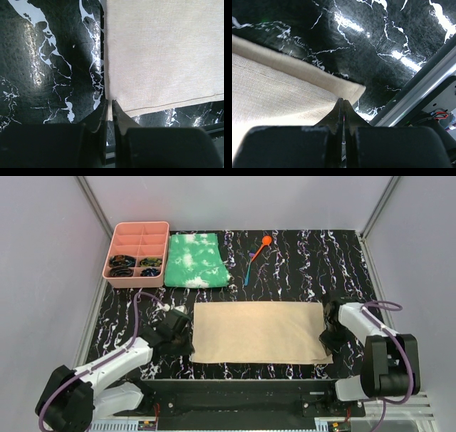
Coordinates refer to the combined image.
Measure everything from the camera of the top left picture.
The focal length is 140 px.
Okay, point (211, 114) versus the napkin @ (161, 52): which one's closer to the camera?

The napkin @ (161, 52).

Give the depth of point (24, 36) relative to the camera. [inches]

4.7 in.

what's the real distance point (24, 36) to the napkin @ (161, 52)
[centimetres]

Around 14.1 cm, point to point.

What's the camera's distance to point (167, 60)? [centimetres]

It's 16.8 cm away.

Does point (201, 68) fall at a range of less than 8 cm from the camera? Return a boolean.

False

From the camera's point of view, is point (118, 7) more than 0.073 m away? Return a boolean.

True

